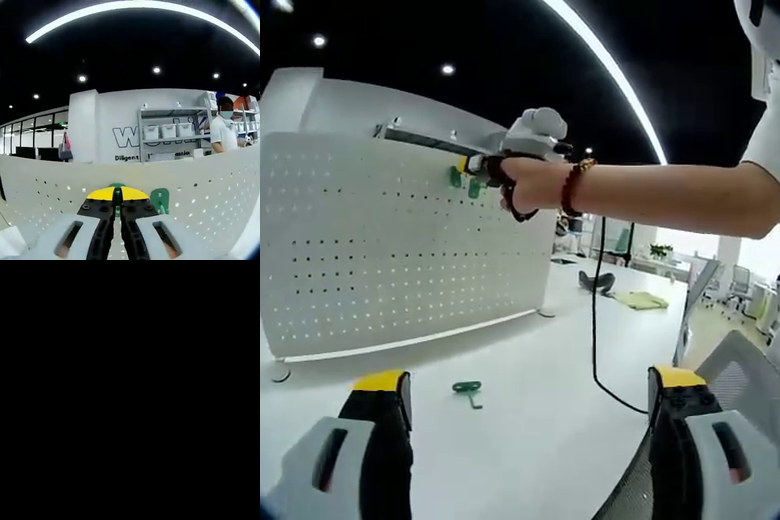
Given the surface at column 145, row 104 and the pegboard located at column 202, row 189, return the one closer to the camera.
Checking the surface at column 145, row 104 against the pegboard located at column 202, row 189, the one with less depth is the pegboard located at column 202, row 189.
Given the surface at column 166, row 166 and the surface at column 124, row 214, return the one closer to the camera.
Checking the surface at column 166, row 166 against the surface at column 124, row 214, the one with less depth is the surface at column 124, row 214.
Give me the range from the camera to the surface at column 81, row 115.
The depth of the surface at column 81, row 115 is 2.45 m.
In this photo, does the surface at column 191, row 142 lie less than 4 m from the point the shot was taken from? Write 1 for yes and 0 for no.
1
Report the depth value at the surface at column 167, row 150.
The camera sees the surface at column 167, row 150 at a depth of 2.42 m.
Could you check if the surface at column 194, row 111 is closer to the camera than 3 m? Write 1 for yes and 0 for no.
1
